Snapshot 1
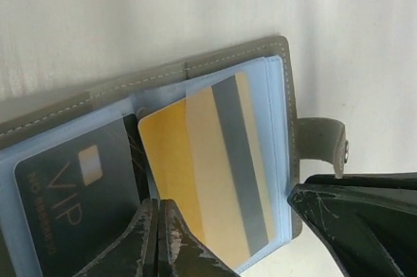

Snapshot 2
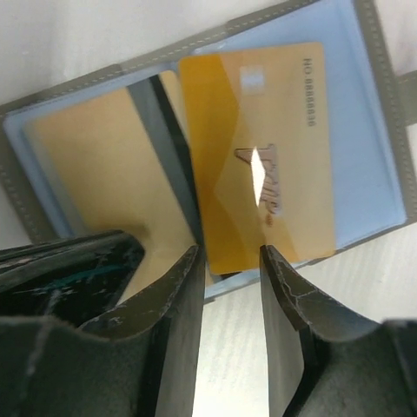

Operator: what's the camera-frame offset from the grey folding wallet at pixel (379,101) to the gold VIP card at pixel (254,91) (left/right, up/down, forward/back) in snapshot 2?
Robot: 0.051 m to the left / 0.001 m up / 0.009 m back.
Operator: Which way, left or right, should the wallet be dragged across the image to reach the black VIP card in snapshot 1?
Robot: Left.
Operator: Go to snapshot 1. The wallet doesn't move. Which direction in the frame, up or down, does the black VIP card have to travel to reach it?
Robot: Up.
